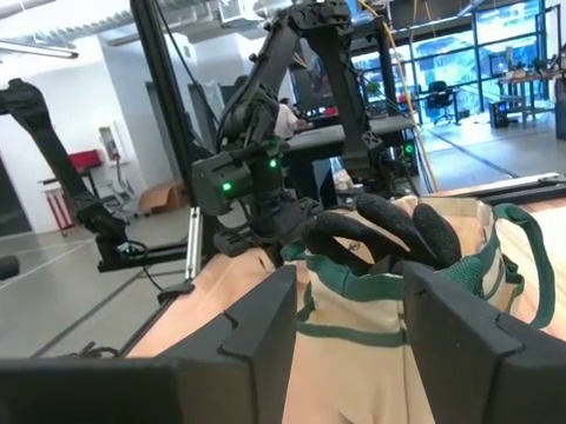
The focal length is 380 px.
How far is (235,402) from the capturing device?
1.94 inches

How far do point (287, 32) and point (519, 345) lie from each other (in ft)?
1.906

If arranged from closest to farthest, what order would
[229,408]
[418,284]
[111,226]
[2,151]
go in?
1. [229,408]
2. [418,284]
3. [111,226]
4. [2,151]

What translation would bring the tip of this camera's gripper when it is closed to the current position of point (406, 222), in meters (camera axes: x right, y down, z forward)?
(0.064, -0.012, 0.146)

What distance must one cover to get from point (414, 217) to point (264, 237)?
1.104ft

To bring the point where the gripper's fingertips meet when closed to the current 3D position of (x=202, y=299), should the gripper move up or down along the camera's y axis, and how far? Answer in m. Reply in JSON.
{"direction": "down", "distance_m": 0.119}

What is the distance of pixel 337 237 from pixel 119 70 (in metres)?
5.961

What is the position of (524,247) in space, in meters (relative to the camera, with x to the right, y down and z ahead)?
(0.343, 0.051, 0.514)

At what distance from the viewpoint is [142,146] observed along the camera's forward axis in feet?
18.603

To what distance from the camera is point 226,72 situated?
537.5 cm

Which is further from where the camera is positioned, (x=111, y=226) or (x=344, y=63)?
(x=111, y=226)

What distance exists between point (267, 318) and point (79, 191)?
0.871 meters

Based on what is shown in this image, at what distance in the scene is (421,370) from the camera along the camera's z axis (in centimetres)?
8.8

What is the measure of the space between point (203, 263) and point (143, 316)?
0.611ft

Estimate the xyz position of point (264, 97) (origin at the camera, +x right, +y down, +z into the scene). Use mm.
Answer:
(-24, -157, 529)

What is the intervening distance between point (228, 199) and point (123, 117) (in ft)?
18.086

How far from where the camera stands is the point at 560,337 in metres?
0.336

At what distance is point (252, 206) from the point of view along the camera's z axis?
1.877ft

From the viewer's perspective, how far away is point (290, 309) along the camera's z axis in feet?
0.281

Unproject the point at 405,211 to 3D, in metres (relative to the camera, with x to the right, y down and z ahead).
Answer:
(0.088, 0.000, 0.268)

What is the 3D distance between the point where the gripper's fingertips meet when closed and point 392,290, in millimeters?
133

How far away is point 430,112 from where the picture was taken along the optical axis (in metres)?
4.994

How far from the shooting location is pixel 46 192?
5.561 meters

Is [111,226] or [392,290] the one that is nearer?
[392,290]

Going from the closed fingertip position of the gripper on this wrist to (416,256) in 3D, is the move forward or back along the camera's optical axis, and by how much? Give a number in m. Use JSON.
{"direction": "forward", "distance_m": 0.141}

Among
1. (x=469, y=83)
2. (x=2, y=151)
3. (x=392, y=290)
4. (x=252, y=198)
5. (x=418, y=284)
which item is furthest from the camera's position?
(x=2, y=151)

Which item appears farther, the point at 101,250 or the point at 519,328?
the point at 101,250
